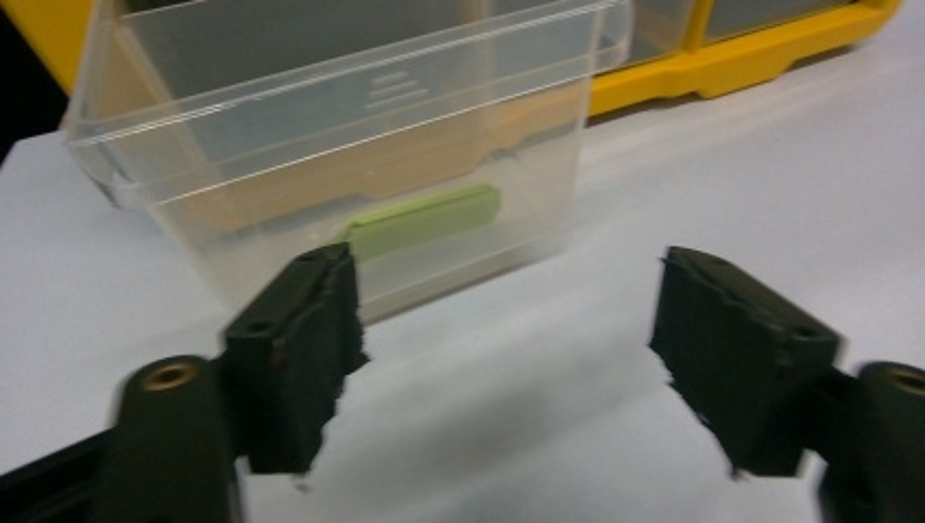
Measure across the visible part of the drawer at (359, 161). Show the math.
Real size: about 12.0 cm
Endpoints: (77, 161), (574, 161)
Size in pixels = 574 - 77 = 497 px
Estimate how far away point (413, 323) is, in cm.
17.5
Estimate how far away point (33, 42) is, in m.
0.136
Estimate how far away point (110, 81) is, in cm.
10.9
